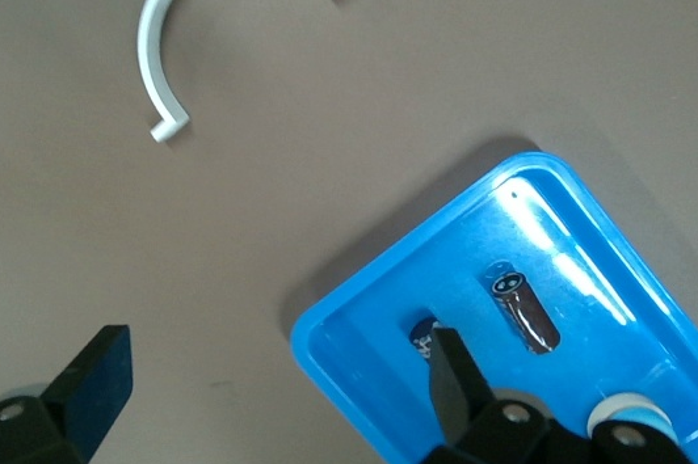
(1) The brown capacitor, length end to end?
Solution: close to 70 mm
(2) I need the width of the brown capacitor.
Solution: I'd estimate 25 mm.
